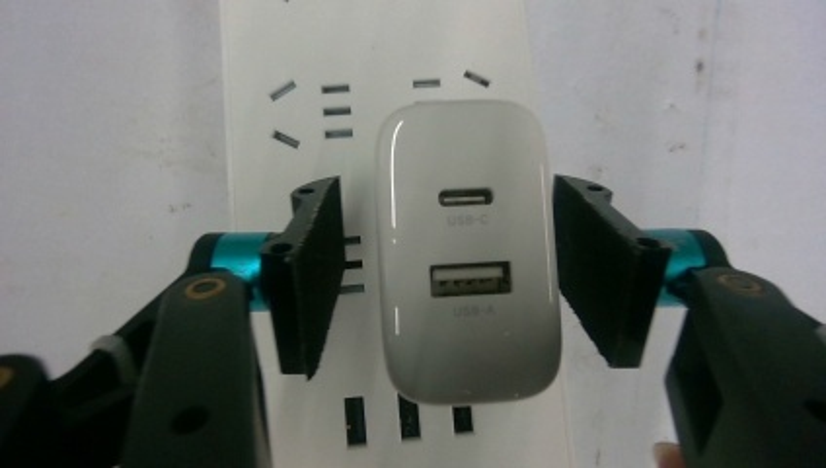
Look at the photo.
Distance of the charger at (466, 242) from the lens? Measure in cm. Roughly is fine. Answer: 8
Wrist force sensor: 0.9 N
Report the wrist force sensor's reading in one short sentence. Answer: The wrist force sensor reads 0.9 N.
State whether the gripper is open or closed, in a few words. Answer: Open, jaws apart
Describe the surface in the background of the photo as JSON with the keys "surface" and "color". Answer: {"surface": "flat surface with some marks and specks", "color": "white or light grey"}
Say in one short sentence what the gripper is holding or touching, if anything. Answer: The gripper's jaws are on either side of a white USB charger, but it isn't clear that they grip it.
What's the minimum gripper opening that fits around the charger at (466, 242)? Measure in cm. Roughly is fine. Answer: 3
